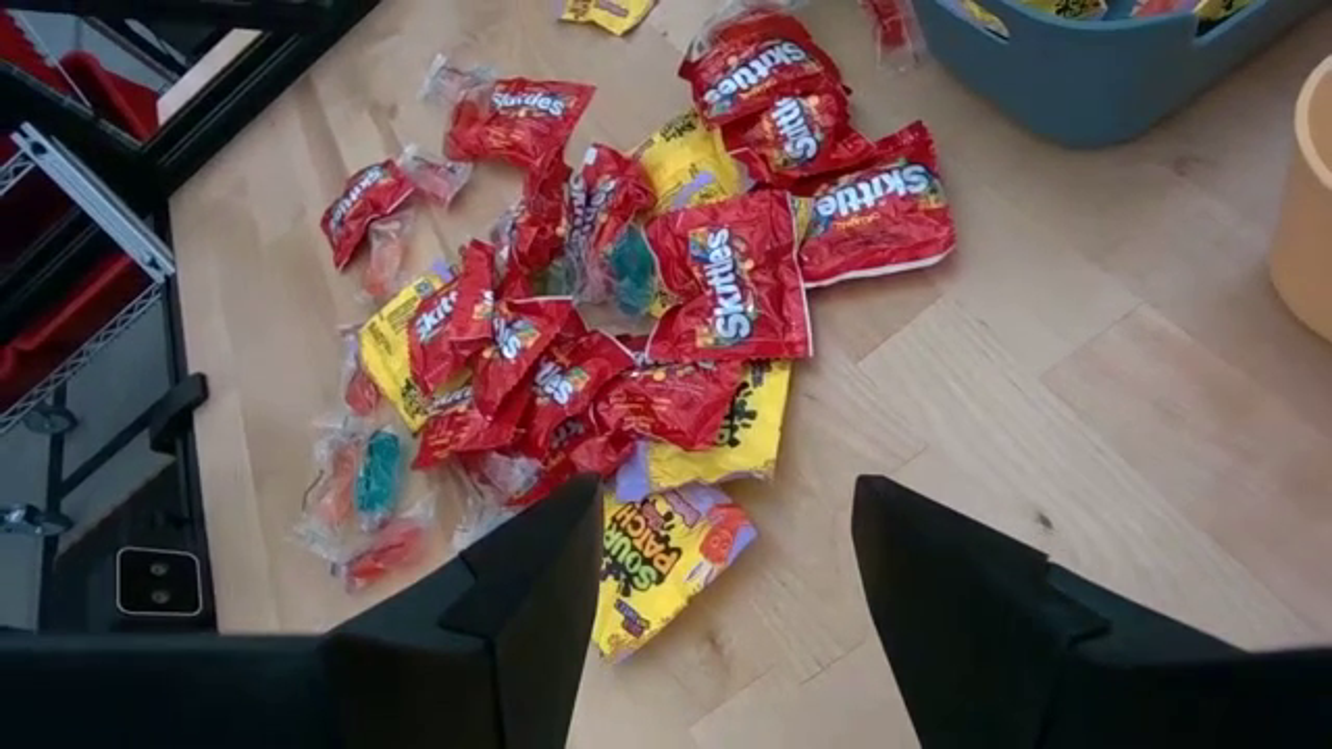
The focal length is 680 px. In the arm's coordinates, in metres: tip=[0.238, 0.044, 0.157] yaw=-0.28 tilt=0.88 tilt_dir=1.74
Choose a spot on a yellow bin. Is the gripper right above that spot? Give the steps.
Yellow bin: at (1293, 250)
Going straight down, the gripper lands at: (910, 595)
Error right in the picture ≈ 0.130 m
Error up in the picture ≈ 0.092 m
Picture right, in the arm's axes = (cos(yaw), sin(yaw)) = (cos(-0.28), sin(-0.28)) = (0.961, -0.276)
Picture up, in the arm's axes = (-sin(yaw), cos(yaw)) = (0.276, 0.961)
Move = error right × picture right + error up × picture up = 0.130 × (0.961, -0.276) + 0.092 × (0.276, 0.961) = (0.150, 0.053) m
Goal = tip + move = (0.238, 0.044) + (0.150, 0.053) = (0.388, 0.097) m
Distance to move = √(0.150² + 0.053²) = 0.159 m
Lined up (within 0.02 m)? 0.159 ≥ 0.02, so no
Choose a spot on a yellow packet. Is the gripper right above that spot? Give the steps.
Yellow packet: at (677, 533)
Going straight down, the gripper lands at: (910, 595)
Error right in the picture ≈ -0.086 m
Error up in the picture ≈ 0.026 m
Picture right, in the arm's axes = (cos(yaw), sin(yaw)) = (cos(-0.28), sin(-0.28)) = (0.961, -0.276)
Picture up, in the arm's axes = (-sin(yaw), cos(yaw)) = (0.276, 0.961)
Move = error right × picture right + error up × picture up = -0.086 × (0.961, -0.276) + 0.026 × (0.276, 0.961) = (-0.075, 0.049) m
Goal = tip + move = (0.238, 0.044) + (-0.075, 0.049) = (0.163, 0.093) m
Distance to move = √((-0.075)² + 0.049²) = 0.090 m
Lined up (within 0.02 m)? 0.090 ≥ 0.02, so no
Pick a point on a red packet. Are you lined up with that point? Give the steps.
Red packet: at (723, 242)
Going straight down, the gripper lands at: (910, 595)
Error right in the picture ≈ -0.059 m
Error up in the picture ≈ 0.156 m
Picture right, in the arm's axes = (cos(yaw), sin(yaw)) = (cos(-0.28), sin(-0.28)) = (0.961, -0.276)
Picture up, in the arm's axes = (-sin(yaw), cos(yaw)) = (0.276, 0.961)
Move = error right × picture right + error up × picture up = -0.059 × (0.961, -0.276) + 0.156 × (0.276, 0.961) = (-0.014, 0.166) m
Goal = tip + move = (0.238, 0.044) + (-0.014, 0.166) = (0.224, 0.210) m
Distance to move = √((-0.014)² + 0.166²) = 0.167 m
Lined up (within 0.02 m)? 0.167 ≥ 0.02, so no
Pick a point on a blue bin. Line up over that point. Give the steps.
Blue bin: at (1085, 80)
Going straight down, the gripper lands at: (910, 595)
Error right in the picture ≈ 0.089 m
Error up in the picture ≈ 0.167 m
Picture right, in the arm's axes = (cos(yaw), sin(yaw)) = (cos(-0.28), sin(-0.28)) = (0.961, -0.276)
Picture up, in the arm's axes = (-sin(yaw), cos(yaw)) = (0.276, 0.961)
Move = error right × picture right + error up × picture up = 0.089 × (0.961, -0.276) + 0.167 × (0.276, 0.961) = (0.132, 0.136) m
Goal = tip + move = (0.238, 0.044) + (0.132, 0.136) = (0.370, 0.180) m
Distance to move = √(0.132² + 0.136²) = 0.190 m
Lined up already (within 0.02 m)? 0.190 ≥ 0.02, so no
